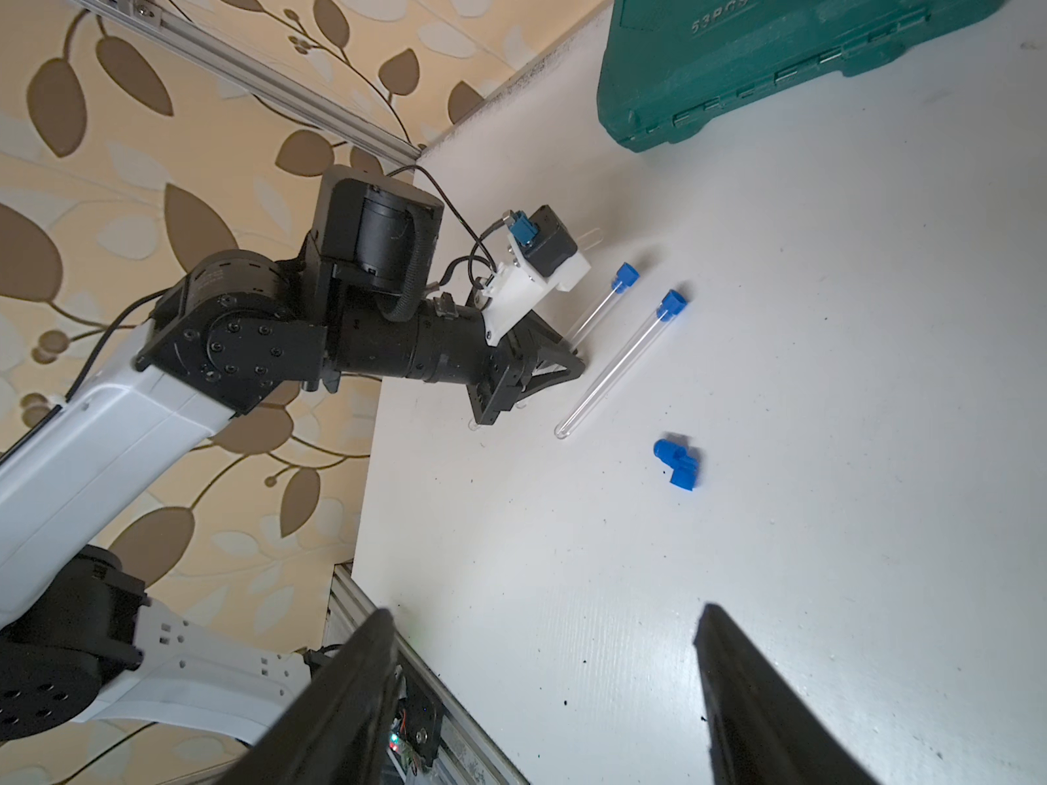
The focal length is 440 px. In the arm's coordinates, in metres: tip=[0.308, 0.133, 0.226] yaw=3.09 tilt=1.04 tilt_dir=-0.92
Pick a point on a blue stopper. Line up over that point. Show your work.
Blue stopper: at (671, 306)
Spot straight below the gripper: (840, 562)
Error right in the picture ~ -0.083 m
Error up in the picture ~ 0.163 m
Picture right, in the arm's axes = (cos(yaw), sin(yaw)) = (cos(3.09), sin(3.09)) = (-0.999, 0.052)
Picture up, in the arm's axes = (-sin(yaw), cos(yaw)) = (-0.052, -0.999)
Move = error right * picture right + error up * picture up = -0.083 * (-0.999, 0.052) + 0.163 * (-0.052, -0.999) = (0.074, -0.167) m
Goal = tip + move = (0.308, 0.133) + (0.074, -0.167) = (0.382, -0.034) m
Distance to move = sqrt(0.074**2 + (-0.167)**2) = 0.183 m
Lined up already (within 0.02 m)? 0.183 >= 0.02, so no
